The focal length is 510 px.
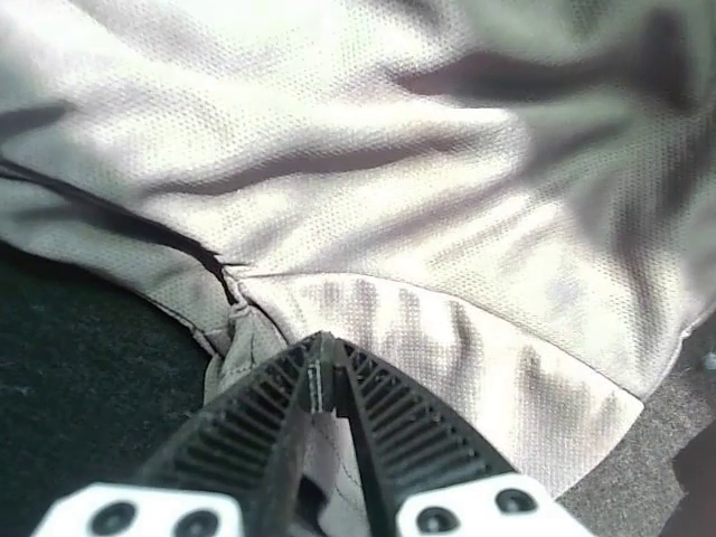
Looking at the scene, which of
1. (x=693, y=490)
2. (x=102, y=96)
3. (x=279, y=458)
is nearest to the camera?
(x=279, y=458)

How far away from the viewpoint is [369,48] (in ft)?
0.451

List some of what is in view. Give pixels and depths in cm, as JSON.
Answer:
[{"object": "grey shirt", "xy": [369, 168], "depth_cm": 14.6}]

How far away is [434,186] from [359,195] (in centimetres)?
2.2

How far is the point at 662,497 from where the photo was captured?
194 mm

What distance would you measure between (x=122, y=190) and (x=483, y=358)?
10.9 cm

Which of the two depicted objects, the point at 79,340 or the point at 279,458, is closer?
the point at 279,458

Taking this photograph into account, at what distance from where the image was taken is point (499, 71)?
14.6cm

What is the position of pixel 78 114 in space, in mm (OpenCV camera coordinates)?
(-68, -37, 127)

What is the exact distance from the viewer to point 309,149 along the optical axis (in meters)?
0.138

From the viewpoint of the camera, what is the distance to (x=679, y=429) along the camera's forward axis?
0.632 feet

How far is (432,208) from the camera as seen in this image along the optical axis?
14.8 centimetres

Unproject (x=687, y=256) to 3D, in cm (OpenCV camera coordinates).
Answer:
(10.3, -0.2, 15.7)

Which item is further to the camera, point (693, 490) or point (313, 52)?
point (693, 490)

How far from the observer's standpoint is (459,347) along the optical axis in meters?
0.148

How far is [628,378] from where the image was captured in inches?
6.18

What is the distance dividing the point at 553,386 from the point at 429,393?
0.066 meters

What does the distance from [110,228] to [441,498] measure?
4.25 inches
